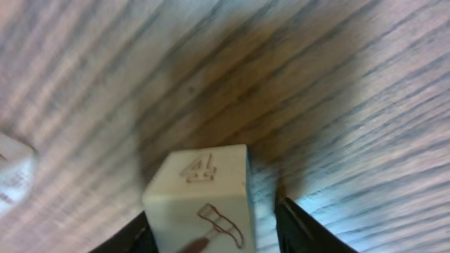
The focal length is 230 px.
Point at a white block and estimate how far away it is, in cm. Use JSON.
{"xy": [199, 207], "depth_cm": 6.8}
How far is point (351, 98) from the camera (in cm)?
7.8
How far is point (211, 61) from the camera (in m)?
0.078
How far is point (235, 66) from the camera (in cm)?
7.8
